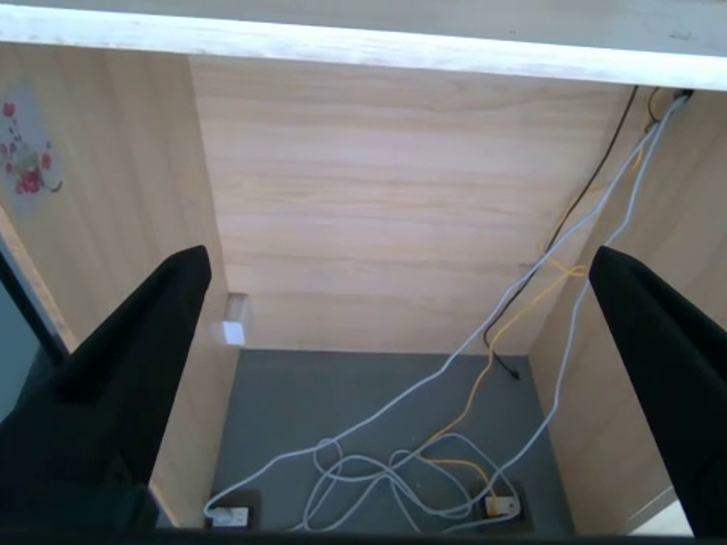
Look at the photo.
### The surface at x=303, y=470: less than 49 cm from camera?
No.

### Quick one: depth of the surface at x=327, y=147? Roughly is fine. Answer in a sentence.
The surface at x=327, y=147 sits 86 cm from the camera.

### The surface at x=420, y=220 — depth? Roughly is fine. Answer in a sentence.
The z-distance from the camera to the surface at x=420, y=220 is 98 cm.

